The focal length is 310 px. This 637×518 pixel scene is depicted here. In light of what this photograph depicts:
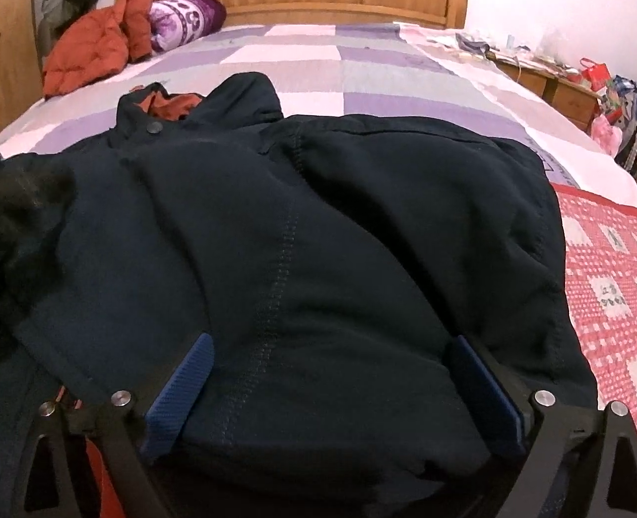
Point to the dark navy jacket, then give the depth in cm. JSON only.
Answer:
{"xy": [325, 230], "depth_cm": 12.5}

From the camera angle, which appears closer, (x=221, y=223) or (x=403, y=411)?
(x=403, y=411)

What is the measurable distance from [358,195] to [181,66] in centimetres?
86.8

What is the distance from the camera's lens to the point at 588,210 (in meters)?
0.241

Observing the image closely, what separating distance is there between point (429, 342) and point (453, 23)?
1.813m

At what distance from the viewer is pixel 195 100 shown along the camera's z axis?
32.9cm

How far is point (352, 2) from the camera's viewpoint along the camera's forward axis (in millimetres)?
1173

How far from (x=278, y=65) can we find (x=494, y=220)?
2.174ft

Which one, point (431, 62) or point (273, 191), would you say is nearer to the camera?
point (273, 191)

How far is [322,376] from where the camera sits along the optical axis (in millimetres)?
101

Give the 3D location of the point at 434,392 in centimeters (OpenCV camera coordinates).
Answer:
(4.1, 4.8, 9.5)

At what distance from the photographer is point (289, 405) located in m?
0.094

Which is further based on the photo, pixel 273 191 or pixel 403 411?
pixel 273 191

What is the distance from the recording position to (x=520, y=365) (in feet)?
0.335

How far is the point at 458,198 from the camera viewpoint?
12.2cm

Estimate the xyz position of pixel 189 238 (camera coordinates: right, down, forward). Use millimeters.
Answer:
(-57, -9, 126)

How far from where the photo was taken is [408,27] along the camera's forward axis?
1171 millimetres

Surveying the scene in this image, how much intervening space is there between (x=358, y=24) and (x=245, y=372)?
170.0 centimetres

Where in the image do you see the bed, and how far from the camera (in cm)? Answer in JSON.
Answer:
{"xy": [354, 62], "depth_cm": 61.9}
